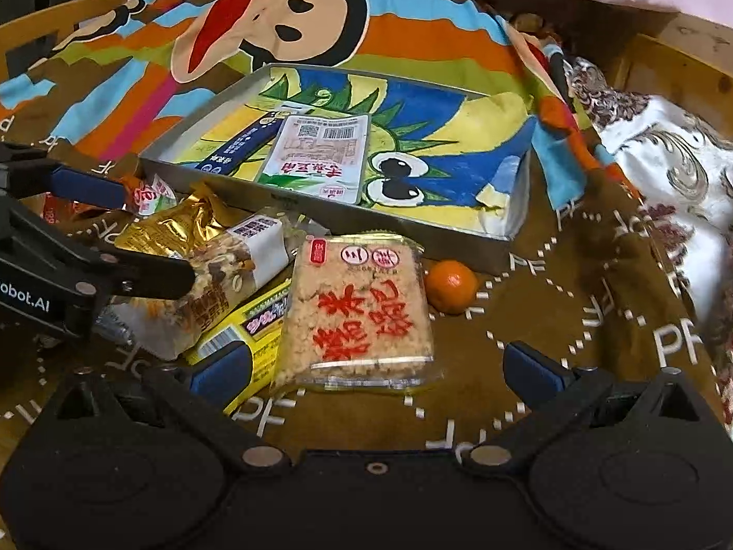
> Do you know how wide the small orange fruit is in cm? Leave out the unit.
3.2
